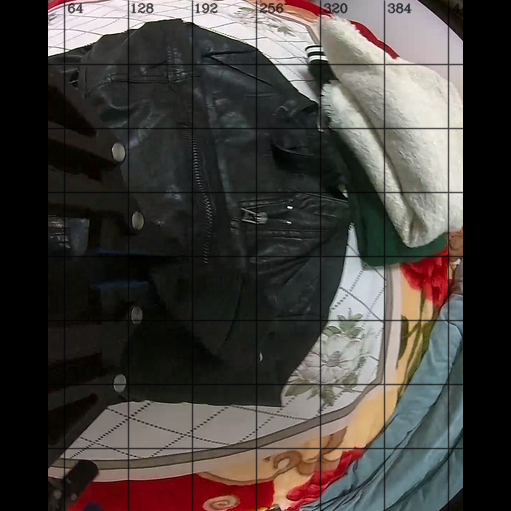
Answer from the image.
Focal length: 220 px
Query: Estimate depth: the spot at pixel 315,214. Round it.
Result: 24 cm.
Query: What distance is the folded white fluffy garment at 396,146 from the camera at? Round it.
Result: 19 cm.
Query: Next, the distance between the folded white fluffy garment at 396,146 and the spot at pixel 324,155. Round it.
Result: 9 cm.
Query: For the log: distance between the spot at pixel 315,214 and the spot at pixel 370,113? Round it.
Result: 14 cm.
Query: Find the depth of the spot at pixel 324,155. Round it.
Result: 25 cm.
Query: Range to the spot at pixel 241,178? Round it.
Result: 21 cm.
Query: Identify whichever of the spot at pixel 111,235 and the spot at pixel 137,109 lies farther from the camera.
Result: The spot at pixel 137,109.
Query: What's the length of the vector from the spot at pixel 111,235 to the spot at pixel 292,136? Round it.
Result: 25 cm.
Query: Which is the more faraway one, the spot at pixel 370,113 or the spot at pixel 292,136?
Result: The spot at pixel 292,136.
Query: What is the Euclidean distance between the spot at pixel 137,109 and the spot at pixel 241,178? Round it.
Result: 13 cm.
